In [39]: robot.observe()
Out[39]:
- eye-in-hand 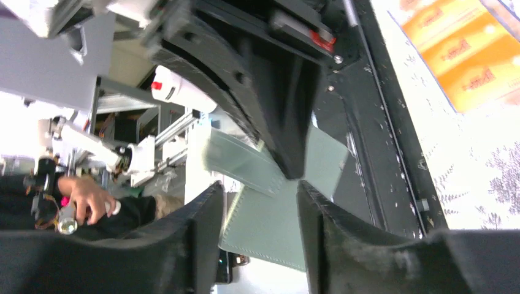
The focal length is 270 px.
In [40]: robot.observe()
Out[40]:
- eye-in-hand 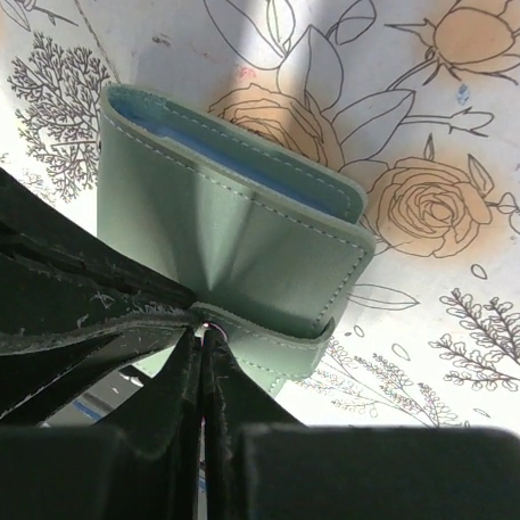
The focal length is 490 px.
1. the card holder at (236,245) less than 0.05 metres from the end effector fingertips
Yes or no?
Yes
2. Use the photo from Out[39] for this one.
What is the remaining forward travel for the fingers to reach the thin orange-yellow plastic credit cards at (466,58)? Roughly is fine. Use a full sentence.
Looking down the gripper's axis, the fingertips are behind the thin orange-yellow plastic credit cards at (466,58) by 0.23 metres.
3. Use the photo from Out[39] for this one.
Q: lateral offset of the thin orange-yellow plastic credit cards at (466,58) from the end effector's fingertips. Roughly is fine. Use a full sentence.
The side offset from the fingertips to the thin orange-yellow plastic credit cards at (466,58) works out to 0.27 metres to the right.
